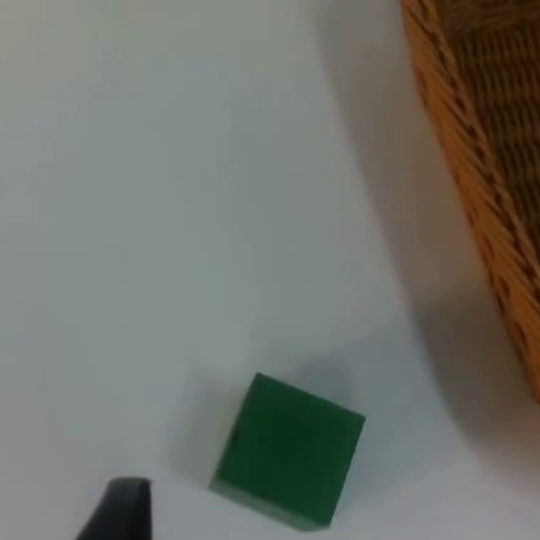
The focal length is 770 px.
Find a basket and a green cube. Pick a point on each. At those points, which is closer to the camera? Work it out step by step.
Basket: at (492, 60), depth ≈ 43.6 cm
Green cube: at (285, 464), depth ≈ 31.8 cm
Comparison: 31.8 < 43.6
Closer to the camera: green cube
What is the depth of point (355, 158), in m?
0.42
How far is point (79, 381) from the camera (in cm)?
37.8
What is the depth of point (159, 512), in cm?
35.9
